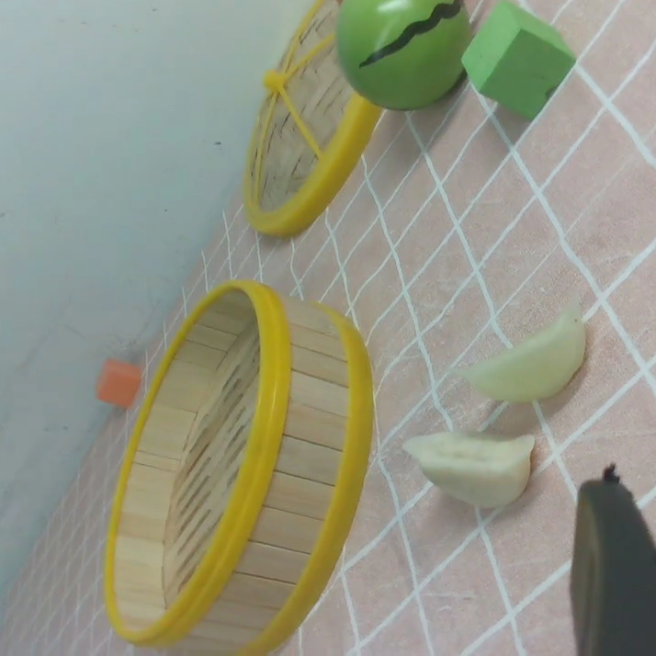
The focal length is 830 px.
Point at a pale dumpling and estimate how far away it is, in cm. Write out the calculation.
Position in the image: (476, 464)
Edge pixels: (466, 502), (469, 432)
Span in the image = sqrt((469 - 466)^2 + (502 - 432)^2) = 70 px
True span: about 3.0 cm
Depth = focal length * true span / span in the image = 830 * 3.0 / 70 = 35.6 cm
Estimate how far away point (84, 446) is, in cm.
98.2
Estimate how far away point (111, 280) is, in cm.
85.2
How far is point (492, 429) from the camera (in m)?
0.360
